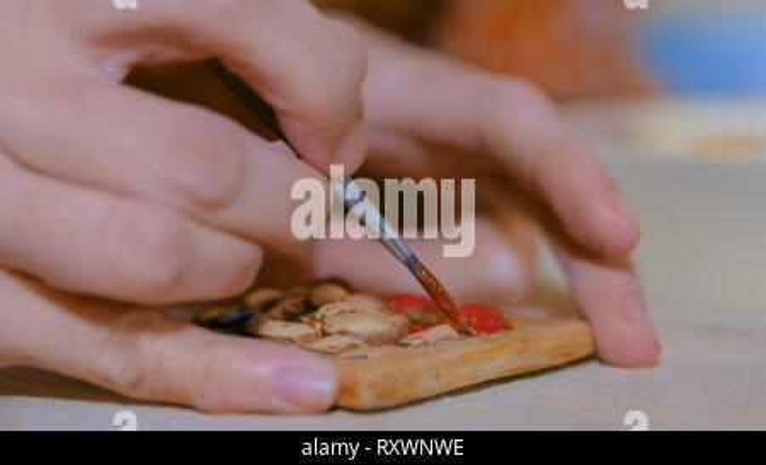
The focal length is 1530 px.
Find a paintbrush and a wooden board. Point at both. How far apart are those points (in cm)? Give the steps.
Paintbrush: at (351, 201), depth: about 30.0 cm
Wooden board: at (458, 363), depth: about 29.3 cm
Offset across the image: about 3.7 cm
Depth offset = 30.0 - 29.3 = 0.7 cm
Distance = sqrt(offset across the image^2 + depth offset^2) = sqrt(3.7^2 + 0.7^2) = 3.8 cm
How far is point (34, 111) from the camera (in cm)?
27.2
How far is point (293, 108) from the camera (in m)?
0.286
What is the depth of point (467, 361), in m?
0.295
